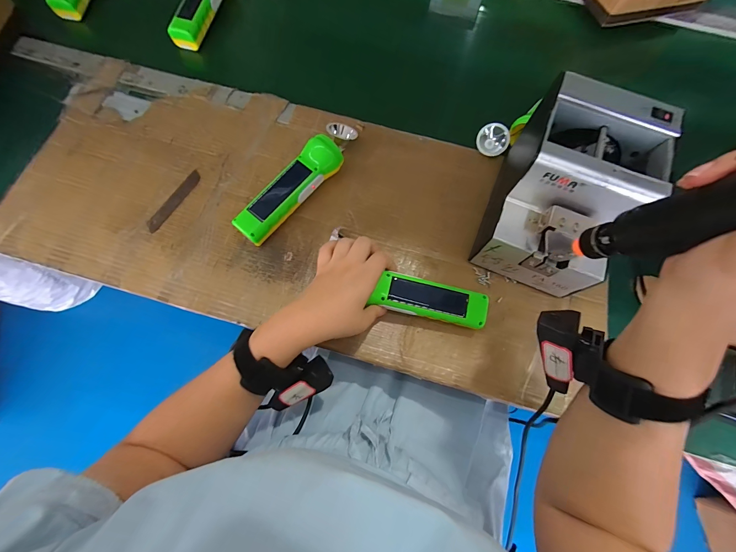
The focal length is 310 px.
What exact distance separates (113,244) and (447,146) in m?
0.477

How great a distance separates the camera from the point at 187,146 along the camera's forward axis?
447mm

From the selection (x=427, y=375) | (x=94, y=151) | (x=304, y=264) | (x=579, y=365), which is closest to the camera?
(x=579, y=365)

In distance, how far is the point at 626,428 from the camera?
219mm

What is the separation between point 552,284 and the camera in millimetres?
372

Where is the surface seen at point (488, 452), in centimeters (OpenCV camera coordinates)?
(16.4, 24.0, 42.3)

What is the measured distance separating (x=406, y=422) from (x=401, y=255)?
0.696 feet

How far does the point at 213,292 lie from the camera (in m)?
0.385

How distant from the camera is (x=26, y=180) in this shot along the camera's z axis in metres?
0.421

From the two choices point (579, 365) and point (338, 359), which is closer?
point (579, 365)

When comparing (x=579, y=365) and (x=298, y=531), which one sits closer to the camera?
(x=298, y=531)

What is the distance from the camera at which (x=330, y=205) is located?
423mm

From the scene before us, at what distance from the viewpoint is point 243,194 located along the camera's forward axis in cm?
43.2

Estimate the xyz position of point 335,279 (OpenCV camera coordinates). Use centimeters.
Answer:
(-3.2, 0.4, 31.2)

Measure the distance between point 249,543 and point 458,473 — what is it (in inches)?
11.46

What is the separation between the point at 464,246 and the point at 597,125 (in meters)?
0.186

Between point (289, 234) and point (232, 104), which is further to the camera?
point (232, 104)

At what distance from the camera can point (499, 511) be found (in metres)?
0.389

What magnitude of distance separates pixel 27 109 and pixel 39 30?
177 mm

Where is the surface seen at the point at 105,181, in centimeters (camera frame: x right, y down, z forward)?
(-36.5, -13.1, 43.2)

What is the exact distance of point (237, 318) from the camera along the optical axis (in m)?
0.381

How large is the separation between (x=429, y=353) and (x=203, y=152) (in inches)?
16.35

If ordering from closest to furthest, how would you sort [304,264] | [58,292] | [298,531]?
1. [298,531]
2. [304,264]
3. [58,292]
